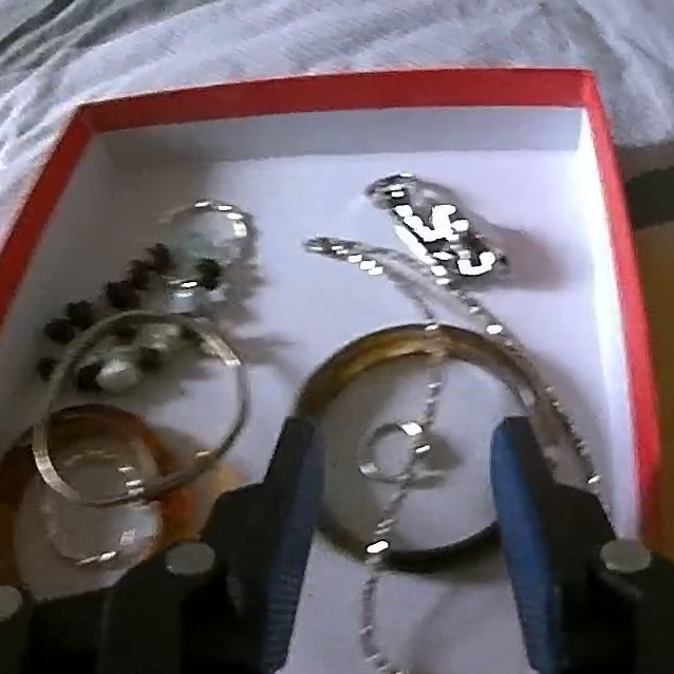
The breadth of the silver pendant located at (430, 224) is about 0.02 m.
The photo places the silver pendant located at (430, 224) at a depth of 0.22 m.
